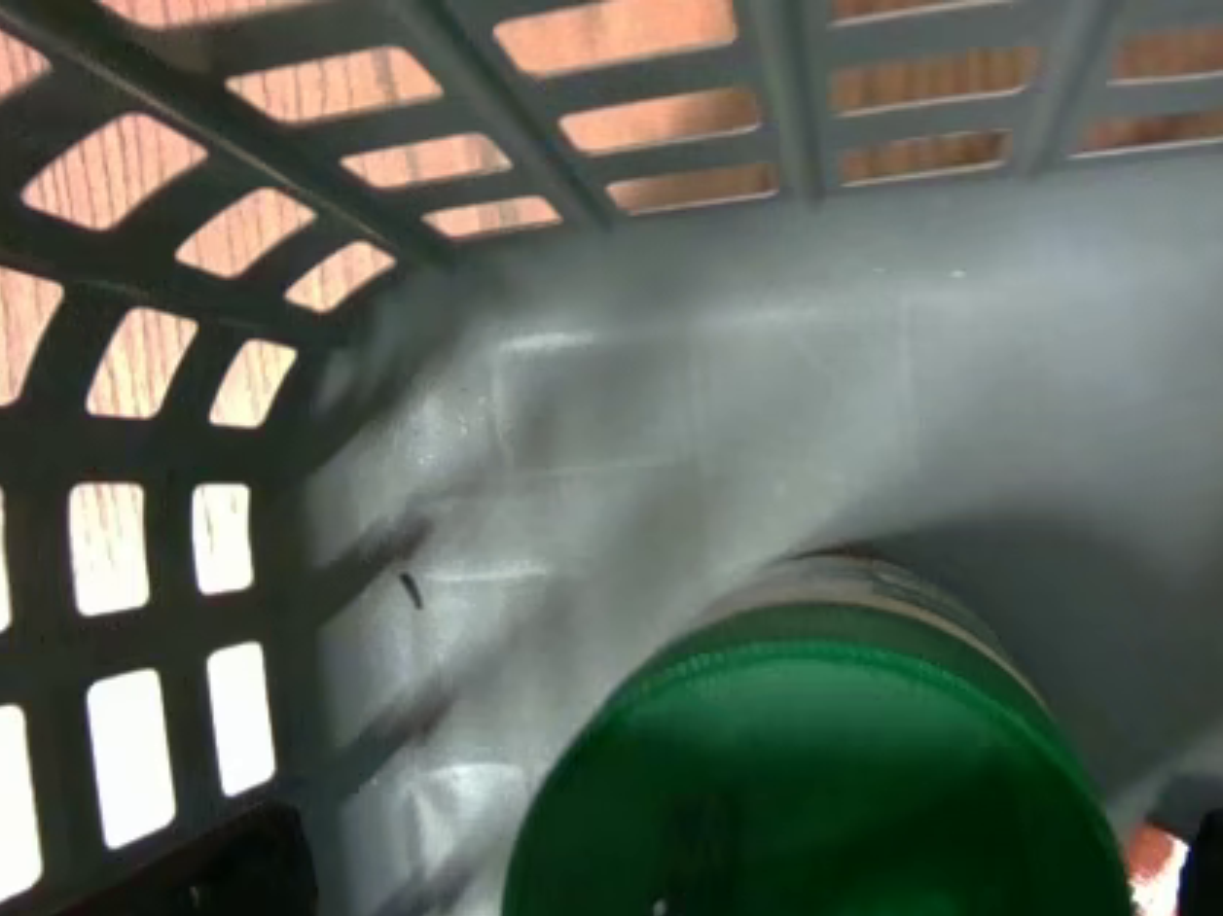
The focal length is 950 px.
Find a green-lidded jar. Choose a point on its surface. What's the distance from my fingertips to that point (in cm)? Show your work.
Where the fingertips would meet: at (728, 862), depth ≈ 9.5 cm
Green-lidded jar: at (821, 873), depth ≈ 9.5 cm
Ahead = object depth − fingertip depth = 9.5 − 9.5 = 0.0 cm
Right of the fingertips ≈ 0.9 cm
Down from the fingertips ≈ 0.1 cm
Straight-line distance = √(ahead² + right² + down²) = √(0.0² + 0.9² + 0.1²) = 0.9 cm
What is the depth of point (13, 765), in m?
0.126
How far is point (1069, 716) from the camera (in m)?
0.173
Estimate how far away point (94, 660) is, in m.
0.138
